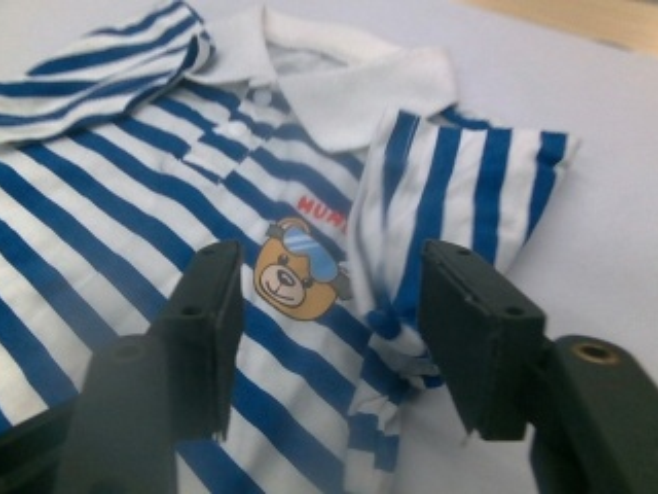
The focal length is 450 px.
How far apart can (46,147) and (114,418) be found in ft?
0.617

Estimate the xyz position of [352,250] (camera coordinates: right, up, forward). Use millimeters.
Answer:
(8, -1, 153)

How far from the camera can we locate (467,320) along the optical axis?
77mm

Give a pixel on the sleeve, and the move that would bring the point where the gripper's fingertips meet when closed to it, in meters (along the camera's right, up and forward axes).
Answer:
[391,330], offset (0.019, -0.018, 0.018)

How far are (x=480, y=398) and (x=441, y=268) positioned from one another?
0.082 ft

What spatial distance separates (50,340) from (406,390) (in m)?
0.112

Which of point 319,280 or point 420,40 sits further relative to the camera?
point 420,40

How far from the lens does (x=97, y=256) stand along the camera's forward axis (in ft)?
0.515

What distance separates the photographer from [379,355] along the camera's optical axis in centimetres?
13.0

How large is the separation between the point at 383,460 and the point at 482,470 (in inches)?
1.13

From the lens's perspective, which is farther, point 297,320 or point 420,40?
point 420,40

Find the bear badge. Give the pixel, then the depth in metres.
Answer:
(297, 270), 0.150 metres

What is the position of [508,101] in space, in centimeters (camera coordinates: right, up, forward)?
(8.2, 6.6, 21.1)

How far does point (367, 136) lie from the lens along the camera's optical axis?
0.603 ft

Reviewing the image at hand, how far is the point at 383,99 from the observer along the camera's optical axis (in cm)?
19.1

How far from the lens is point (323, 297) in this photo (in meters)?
0.145

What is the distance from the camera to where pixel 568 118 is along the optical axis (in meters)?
0.203

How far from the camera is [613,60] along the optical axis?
228mm
